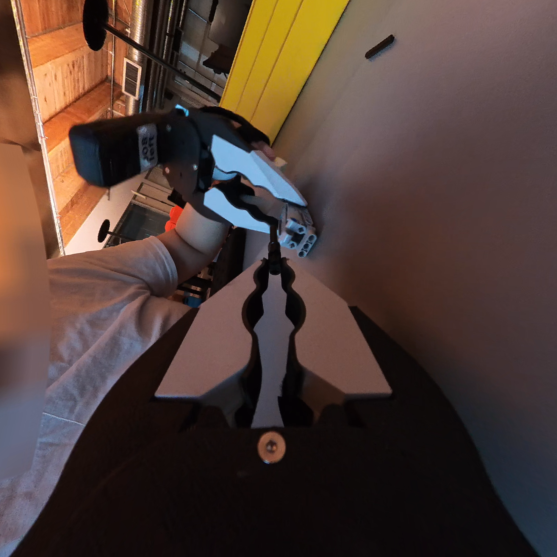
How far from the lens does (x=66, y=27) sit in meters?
3.925

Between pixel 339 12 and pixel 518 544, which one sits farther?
pixel 339 12

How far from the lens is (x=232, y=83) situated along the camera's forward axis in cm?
34.5

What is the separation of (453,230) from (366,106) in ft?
0.477

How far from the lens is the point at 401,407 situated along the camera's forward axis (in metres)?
0.061

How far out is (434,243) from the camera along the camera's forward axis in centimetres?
10.3

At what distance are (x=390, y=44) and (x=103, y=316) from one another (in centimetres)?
43.6

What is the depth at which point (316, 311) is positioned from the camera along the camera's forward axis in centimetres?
9.3

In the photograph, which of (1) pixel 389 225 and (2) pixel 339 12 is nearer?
(1) pixel 389 225

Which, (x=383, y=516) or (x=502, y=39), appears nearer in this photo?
(x=383, y=516)

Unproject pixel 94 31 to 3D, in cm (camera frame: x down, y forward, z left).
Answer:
(-200.8, 195.0, 149.7)

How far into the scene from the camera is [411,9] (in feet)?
0.569

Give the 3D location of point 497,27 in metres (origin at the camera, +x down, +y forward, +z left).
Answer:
(-0.112, 0.109, -0.098)

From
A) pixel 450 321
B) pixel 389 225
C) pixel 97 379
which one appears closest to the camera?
pixel 450 321

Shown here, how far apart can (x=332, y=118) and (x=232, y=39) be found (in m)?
6.114

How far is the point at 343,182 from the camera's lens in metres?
0.183

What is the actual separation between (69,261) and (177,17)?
281.79 inches

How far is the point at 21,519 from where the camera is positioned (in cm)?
21.0

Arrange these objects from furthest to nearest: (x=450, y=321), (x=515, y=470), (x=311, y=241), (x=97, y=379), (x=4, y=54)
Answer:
1. (x=4, y=54)
2. (x=97, y=379)
3. (x=311, y=241)
4. (x=450, y=321)
5. (x=515, y=470)

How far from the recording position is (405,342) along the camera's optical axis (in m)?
0.101

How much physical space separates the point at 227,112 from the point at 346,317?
251 millimetres

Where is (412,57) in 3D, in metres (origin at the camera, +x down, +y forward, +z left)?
(-0.142, 0.156, -0.086)

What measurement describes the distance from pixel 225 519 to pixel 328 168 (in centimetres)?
22.6
